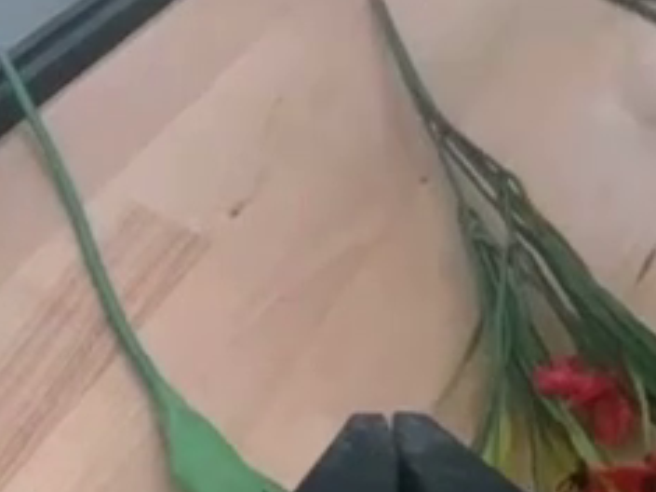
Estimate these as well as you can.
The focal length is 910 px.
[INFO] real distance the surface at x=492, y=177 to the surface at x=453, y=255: 1.9 inches
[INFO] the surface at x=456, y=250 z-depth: 12.7 inches
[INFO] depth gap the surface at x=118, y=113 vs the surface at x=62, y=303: 2.7 inches
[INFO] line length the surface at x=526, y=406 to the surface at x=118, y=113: 7.4 inches
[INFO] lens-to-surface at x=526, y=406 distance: 10.5 inches
